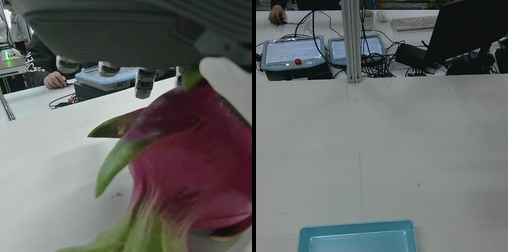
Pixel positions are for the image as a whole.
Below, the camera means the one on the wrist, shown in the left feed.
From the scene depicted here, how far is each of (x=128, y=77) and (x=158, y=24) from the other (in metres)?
0.550

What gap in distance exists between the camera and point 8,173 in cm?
28.3

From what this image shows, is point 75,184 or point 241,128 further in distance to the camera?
point 75,184

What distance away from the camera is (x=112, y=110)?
1.429 ft

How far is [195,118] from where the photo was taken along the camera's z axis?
0.132 meters

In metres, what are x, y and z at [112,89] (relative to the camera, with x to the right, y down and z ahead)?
(-0.033, -0.095, 0.623)

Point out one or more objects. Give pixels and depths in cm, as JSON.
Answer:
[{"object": "fruit", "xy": [200, 168], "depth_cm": 13.0}]

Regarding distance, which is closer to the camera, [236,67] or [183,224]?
[236,67]

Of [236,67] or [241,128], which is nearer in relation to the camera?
[236,67]

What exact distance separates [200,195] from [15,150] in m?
0.285

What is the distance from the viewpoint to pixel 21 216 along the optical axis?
0.701ft

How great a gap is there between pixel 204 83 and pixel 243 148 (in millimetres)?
41

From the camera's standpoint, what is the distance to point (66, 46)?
0.089 meters

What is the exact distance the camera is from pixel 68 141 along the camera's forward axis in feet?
1.120

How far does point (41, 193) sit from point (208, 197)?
0.563 ft

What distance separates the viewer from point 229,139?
0.131 m

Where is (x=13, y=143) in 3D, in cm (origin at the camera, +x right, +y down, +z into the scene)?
(-16.9, 2.6, 36.2)

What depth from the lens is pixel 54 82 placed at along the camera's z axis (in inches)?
40.42
